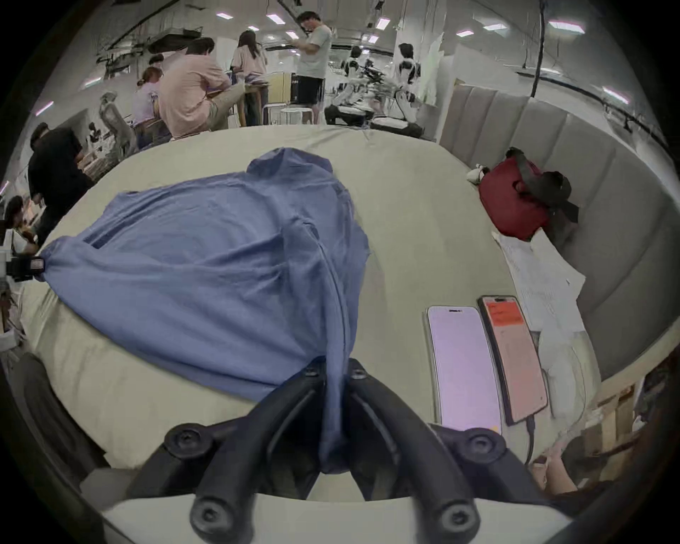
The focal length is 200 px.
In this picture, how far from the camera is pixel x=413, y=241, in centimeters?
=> About 27.2 cm.
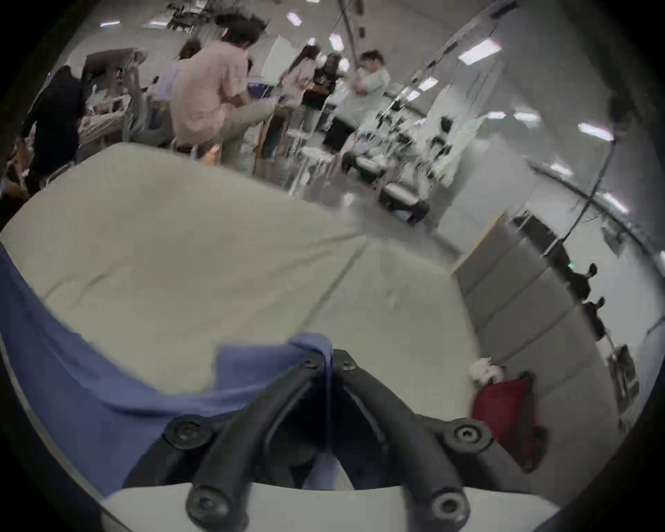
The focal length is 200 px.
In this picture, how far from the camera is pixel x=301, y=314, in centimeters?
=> About 36.6 cm.
